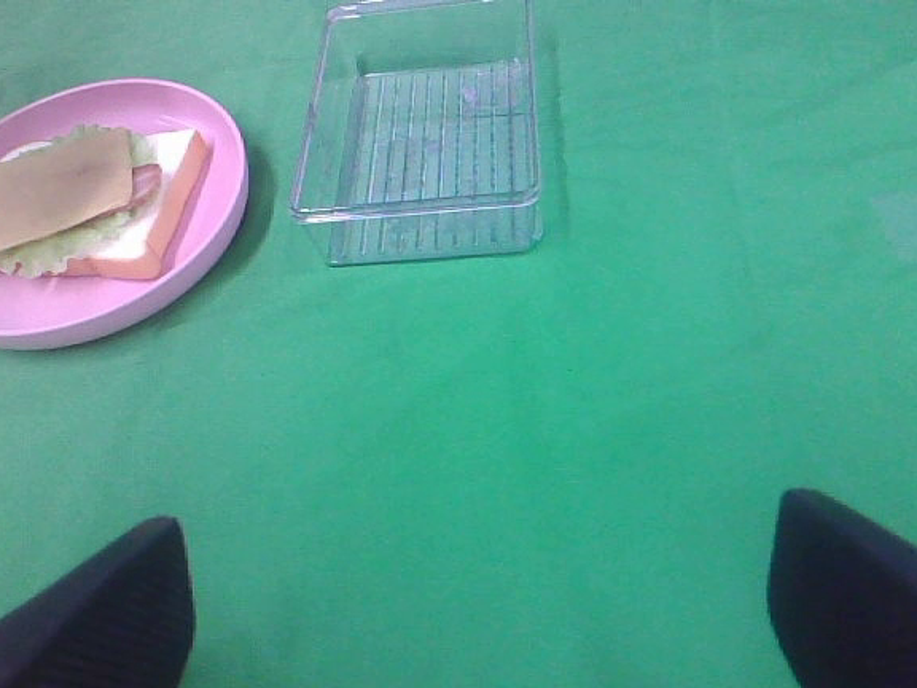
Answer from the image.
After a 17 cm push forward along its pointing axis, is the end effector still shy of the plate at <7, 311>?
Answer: Yep.
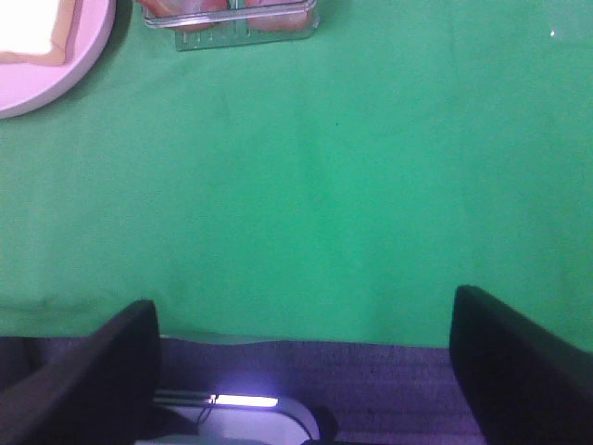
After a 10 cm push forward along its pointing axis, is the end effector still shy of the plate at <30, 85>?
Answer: Yep.
